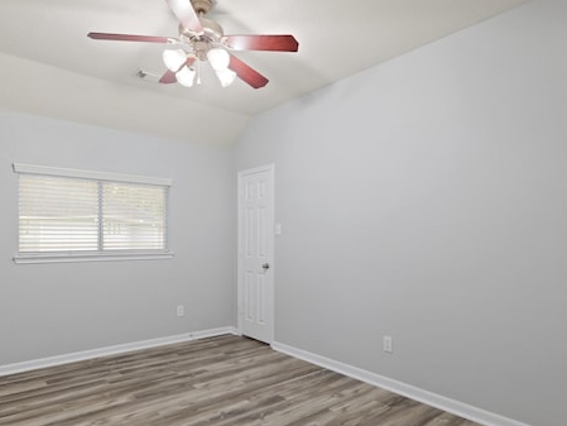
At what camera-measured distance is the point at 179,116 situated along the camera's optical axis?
441cm

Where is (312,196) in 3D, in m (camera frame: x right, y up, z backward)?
(0.30, 0.16, -3.98)

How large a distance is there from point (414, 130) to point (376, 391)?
213 cm

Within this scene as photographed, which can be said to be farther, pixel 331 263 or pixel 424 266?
pixel 331 263

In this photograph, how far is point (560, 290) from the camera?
7.67 ft

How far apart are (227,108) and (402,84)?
2.07 metres

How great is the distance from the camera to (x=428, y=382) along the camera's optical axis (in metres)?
2.94

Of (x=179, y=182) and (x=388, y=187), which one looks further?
(x=179, y=182)

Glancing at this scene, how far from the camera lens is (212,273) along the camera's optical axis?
495cm

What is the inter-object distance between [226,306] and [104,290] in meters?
1.56

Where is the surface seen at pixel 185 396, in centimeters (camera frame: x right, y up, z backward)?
(-78, -146, -302)

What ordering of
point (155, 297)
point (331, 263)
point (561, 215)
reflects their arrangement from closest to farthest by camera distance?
point (561, 215) < point (331, 263) < point (155, 297)

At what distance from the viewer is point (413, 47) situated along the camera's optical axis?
310 centimetres

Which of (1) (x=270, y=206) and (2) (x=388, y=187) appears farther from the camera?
(1) (x=270, y=206)

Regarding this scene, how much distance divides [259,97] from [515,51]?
7.89 ft

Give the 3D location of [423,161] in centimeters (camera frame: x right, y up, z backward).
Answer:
(110, 40, -306)

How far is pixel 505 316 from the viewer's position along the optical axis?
2562mm

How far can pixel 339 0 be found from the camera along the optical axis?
2.48m

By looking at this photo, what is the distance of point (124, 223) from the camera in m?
4.36

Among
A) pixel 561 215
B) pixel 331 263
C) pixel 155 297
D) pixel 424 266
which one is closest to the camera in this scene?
pixel 561 215

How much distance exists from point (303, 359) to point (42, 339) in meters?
2.57

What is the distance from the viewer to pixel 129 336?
4229 mm

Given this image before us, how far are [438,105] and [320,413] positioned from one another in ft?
8.02
